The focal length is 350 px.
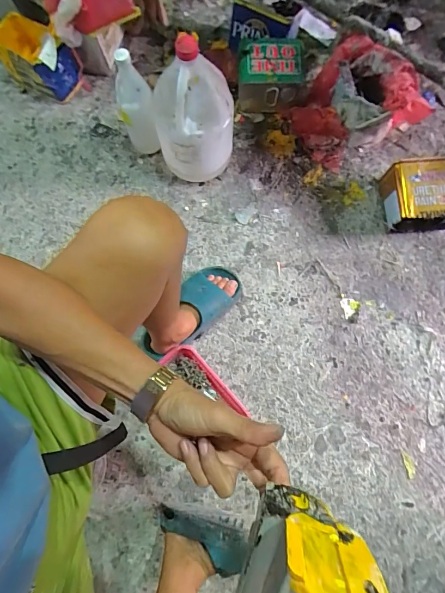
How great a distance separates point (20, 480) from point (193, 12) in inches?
47.72

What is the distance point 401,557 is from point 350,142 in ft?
3.075

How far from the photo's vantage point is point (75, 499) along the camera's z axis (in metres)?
0.465

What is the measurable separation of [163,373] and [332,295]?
602mm

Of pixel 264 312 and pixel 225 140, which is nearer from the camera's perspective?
pixel 225 140

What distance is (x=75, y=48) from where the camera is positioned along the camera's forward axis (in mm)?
886

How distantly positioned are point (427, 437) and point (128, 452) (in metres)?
0.642

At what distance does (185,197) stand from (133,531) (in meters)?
0.746

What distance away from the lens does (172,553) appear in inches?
24.74

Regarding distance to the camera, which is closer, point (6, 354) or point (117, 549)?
point (6, 354)

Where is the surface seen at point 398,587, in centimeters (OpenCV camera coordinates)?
(34.2, 56.3, 69.3)

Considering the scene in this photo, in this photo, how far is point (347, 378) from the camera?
31.23 inches

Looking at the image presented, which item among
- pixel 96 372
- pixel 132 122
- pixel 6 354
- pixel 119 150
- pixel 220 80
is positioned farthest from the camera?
pixel 119 150

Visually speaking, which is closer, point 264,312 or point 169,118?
point 169,118

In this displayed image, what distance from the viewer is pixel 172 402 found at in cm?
31.9

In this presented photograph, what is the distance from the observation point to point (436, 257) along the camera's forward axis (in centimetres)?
86.0

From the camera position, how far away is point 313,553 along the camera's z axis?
0.244 meters

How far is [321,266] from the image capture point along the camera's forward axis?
857 mm

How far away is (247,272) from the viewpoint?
84.8 centimetres

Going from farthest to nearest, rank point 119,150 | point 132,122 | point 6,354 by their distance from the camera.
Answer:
point 119,150
point 132,122
point 6,354

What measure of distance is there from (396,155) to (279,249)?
1.410ft

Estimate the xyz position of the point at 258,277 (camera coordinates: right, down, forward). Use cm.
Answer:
(8.7, -4.7, 84.6)

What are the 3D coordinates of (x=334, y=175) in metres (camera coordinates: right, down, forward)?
(0.292, -0.315, 0.905)
